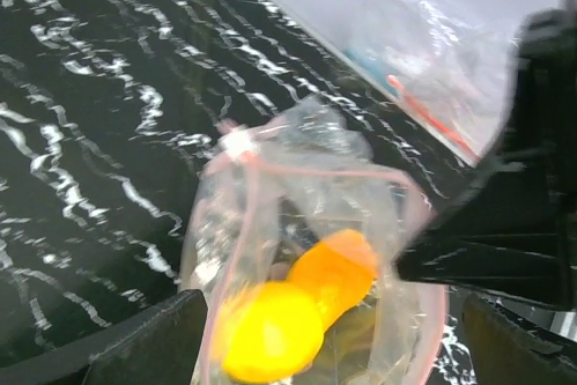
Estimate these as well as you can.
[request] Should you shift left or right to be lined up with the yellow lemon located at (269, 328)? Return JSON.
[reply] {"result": "left"}
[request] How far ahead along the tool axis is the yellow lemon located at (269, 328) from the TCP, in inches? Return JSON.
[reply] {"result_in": 2.4}
